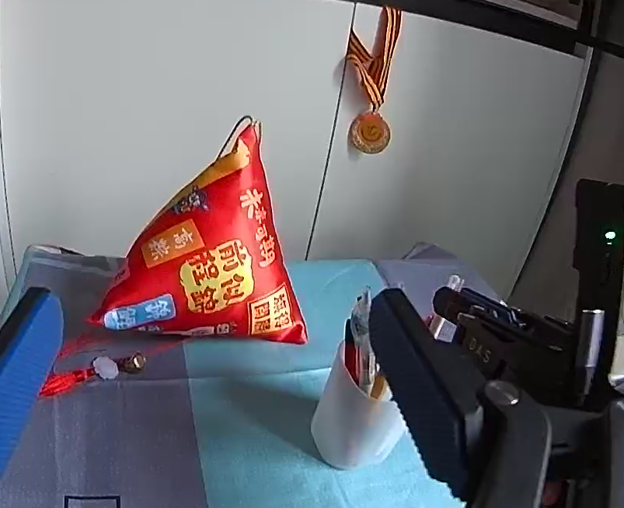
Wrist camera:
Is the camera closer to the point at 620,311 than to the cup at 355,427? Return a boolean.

true

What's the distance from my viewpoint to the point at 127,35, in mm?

570 mm

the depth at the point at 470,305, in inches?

10.8 in

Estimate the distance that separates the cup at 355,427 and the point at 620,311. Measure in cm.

21.4 cm

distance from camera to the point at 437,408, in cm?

8.6 cm

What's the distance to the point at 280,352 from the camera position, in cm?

46.0 cm

